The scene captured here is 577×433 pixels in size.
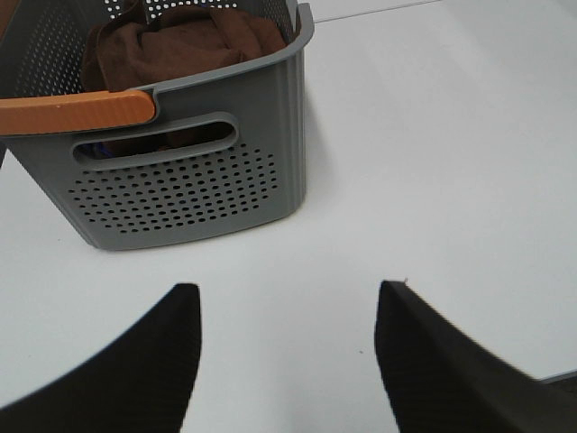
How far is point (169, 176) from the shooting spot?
1.191 ft

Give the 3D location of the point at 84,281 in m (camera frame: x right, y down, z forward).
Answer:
(-0.193, 0.081, 0.427)

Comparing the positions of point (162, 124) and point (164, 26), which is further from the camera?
point (164, 26)

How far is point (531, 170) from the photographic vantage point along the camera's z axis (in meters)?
0.469

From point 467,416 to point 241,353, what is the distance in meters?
0.322

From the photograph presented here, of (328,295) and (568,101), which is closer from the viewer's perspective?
(328,295)

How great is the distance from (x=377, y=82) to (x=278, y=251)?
0.291 meters

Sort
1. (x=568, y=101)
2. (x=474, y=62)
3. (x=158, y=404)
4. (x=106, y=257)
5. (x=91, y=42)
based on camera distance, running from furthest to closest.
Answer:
(x=474, y=62)
(x=568, y=101)
(x=91, y=42)
(x=106, y=257)
(x=158, y=404)

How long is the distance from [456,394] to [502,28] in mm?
700

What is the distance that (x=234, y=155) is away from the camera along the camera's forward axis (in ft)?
1.185

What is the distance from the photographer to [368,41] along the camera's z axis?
0.657m

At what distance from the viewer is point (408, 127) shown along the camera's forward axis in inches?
20.86

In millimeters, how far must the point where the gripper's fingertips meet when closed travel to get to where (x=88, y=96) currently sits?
233

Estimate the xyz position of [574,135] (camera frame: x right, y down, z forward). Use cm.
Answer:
(31.9, -6.7, 49.7)

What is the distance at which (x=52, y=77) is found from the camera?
481 millimetres

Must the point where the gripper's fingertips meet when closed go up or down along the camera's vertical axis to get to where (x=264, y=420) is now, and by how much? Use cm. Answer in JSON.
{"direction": "down", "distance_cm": 13.5}

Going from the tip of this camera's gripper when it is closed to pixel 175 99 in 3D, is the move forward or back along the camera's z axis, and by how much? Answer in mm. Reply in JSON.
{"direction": "forward", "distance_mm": 183}

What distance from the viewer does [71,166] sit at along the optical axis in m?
0.342

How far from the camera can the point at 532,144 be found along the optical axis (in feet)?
1.623

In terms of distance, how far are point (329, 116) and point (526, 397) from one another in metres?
0.504

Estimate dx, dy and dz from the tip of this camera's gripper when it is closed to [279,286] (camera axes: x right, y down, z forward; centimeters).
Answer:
(-0.6, 5.0, 28.5)

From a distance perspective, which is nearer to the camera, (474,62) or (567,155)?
(567,155)

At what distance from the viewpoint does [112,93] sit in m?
0.292

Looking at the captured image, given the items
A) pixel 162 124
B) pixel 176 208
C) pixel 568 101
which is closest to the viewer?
pixel 162 124

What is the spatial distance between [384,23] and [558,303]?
47.7 centimetres

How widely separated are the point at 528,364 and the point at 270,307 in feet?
0.684

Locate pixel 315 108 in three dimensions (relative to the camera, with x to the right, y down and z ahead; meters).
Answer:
(0.036, -0.112, 0.567)
